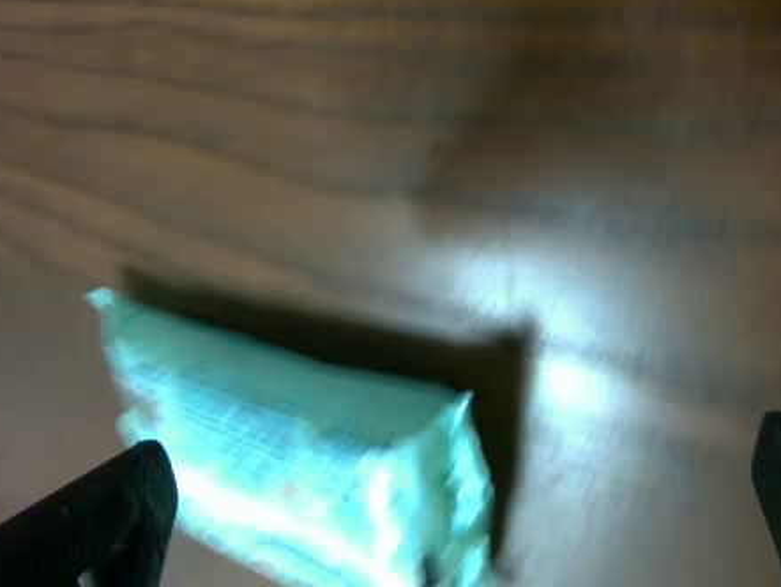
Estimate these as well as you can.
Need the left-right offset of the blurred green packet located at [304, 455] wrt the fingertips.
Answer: left 3.2 centimeters
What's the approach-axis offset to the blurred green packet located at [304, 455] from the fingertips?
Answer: 2.6 centimeters
